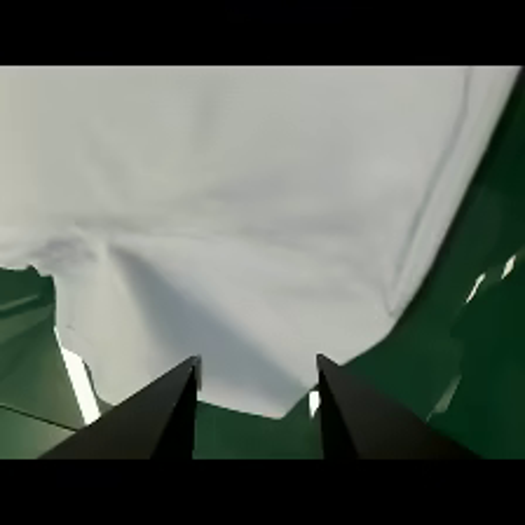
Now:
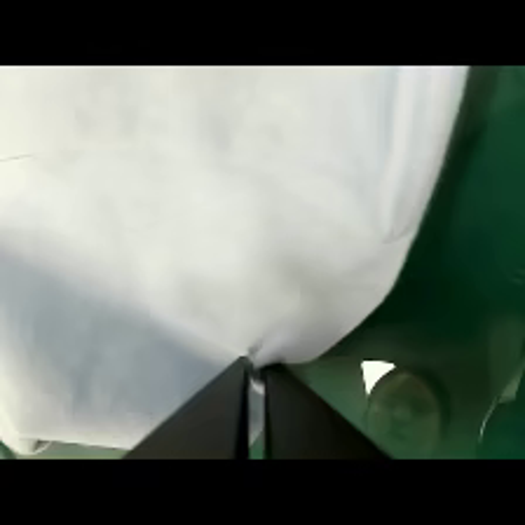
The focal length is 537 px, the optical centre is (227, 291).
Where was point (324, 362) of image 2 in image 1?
[345, 369]
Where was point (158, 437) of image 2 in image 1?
on the gripper
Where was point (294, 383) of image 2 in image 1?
on the gripper
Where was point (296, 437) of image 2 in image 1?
on the gripper
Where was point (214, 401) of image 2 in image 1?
on the gripper
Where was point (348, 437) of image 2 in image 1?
on the gripper
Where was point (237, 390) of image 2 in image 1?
on the gripper
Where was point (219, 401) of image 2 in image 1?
on the gripper
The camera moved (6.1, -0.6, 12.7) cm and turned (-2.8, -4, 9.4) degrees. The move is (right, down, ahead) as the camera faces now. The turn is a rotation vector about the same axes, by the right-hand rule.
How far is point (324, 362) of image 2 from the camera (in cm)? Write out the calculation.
Match in image 1: (345, 369)
Lens distortion: small
With the camera's turn undone = (345, 369) rotated by (2.8, 4, -9.4) degrees = (393, 320)
Parallax in x = 393 − 324 = 69 px
Pixels from centre = 393 − 227 = 166 px
Depth = (focal length × move right − pixels from centre × move ahead) / parallax = (537 × 6.1 − 166 × 12.7) / 69 = (3275.7 − 2108.2) / 69 = 1167.5 / 69 = 16.9 cm
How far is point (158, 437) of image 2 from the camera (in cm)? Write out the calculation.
Match in image 1: it moves with the camera, so can't triangulate
Estimated depth ≈ 11.3 cm
